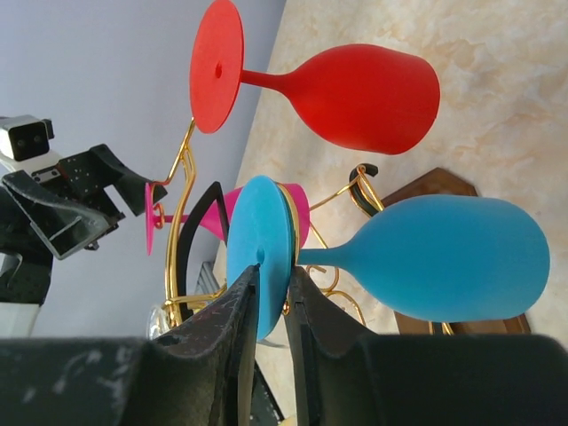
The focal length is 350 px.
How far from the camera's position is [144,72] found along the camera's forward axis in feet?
2.318

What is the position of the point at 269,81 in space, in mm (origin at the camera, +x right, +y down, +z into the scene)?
(-10, -88, 227)

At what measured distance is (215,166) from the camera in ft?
2.781

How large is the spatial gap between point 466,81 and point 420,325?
0.270 m

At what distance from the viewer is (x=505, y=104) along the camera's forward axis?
1.095ft

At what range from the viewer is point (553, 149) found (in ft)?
0.979

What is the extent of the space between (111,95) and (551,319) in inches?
30.88

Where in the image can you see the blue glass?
(444, 257)

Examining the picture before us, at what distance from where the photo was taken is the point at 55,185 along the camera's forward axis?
39.0cm

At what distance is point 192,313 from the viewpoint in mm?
231

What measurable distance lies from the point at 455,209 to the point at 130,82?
2.345 ft

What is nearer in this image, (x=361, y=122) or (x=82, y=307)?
(x=361, y=122)

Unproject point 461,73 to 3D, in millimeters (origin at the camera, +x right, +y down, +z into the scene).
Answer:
(193, -155, 374)

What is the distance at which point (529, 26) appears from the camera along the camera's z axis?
0.320 meters

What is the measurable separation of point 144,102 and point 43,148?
0.373 meters

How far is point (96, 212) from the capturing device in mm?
342

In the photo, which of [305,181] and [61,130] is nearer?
[305,181]
